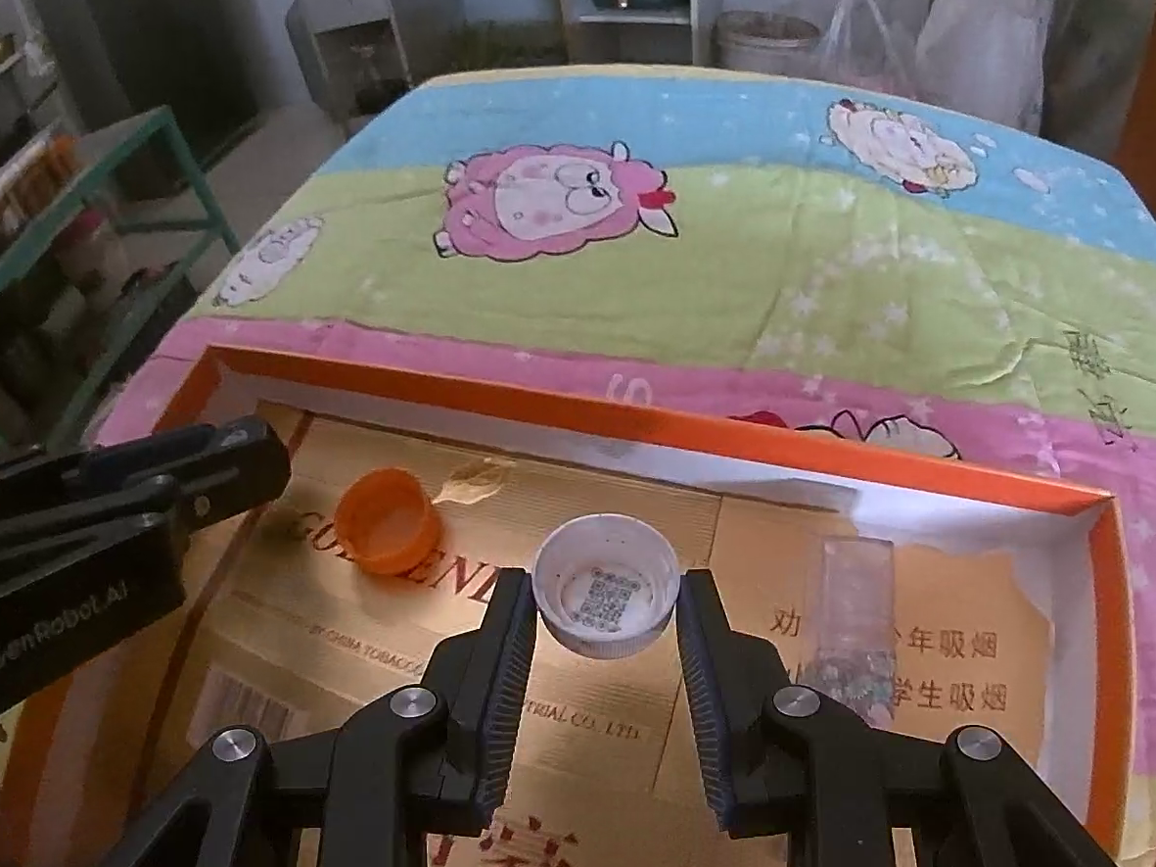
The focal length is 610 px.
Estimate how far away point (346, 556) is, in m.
0.168
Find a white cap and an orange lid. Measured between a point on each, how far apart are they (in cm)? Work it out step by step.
White cap: pixel (608, 574), depth: about 12.7 cm
Orange lid: pixel (385, 521), depth: about 16.9 cm
Gap in the image plane: about 6.6 cm
Depth gap = 16.9 - 12.7 = 4.2 cm
Distance = sqrt(gap in the image plane^2 + depth gap^2) = sqrt(6.6^2 + 4.2^2) = 7.8 cm
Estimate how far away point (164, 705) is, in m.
0.139
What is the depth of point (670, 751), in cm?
12.9
